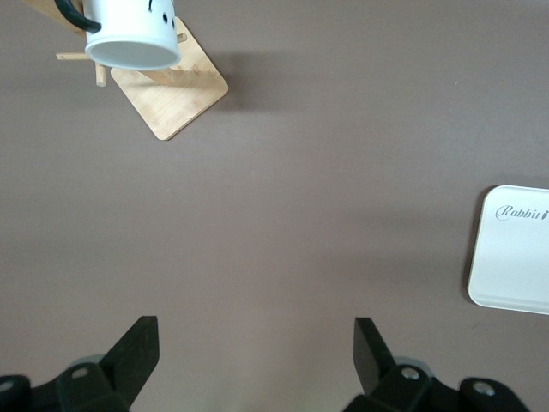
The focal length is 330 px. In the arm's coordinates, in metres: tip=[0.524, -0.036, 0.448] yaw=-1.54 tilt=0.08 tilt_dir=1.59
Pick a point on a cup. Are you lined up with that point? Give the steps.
Cup: pixel (130, 33)
Where the gripper would land: (290, 221)
Error right in the image ≈ -0.126 m
Error up in the image ≈ 0.208 m
Image right, in the arm's axes = (cos(yaw), sin(yaw)) = (cos(-1.54), sin(-1.54)) = (0.031, -1.000)
Image up, in the arm's axes = (-sin(yaw), cos(yaw)) = (1.000, 0.031)
Move = error right × image right + error up × image up = -0.126 × (0.031, -1.000) + 0.208 × (1.000, 0.031) = (0.204, 0.132) m
New position = tip + move = (0.524, -0.036) + (0.204, 0.132) = (0.728, 0.096) m
Length of the move = √(0.204² + 0.132²) = 0.243 m
Lined up (within 0.02 m)? 0.243 ≥ 0.02, so no
